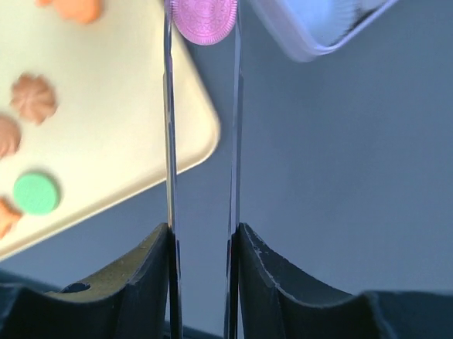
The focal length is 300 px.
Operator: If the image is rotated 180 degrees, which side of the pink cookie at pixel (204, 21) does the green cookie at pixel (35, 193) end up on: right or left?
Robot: Right
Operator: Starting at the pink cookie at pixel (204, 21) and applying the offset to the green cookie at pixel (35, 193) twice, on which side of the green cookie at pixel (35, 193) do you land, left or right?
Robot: Left
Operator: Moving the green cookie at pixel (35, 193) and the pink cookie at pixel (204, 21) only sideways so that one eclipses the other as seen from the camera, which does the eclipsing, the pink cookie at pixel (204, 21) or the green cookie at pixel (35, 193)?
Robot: The pink cookie
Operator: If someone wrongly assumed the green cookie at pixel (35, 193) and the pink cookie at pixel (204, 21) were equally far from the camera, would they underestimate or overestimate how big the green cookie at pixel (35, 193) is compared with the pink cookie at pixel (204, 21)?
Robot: Underestimate
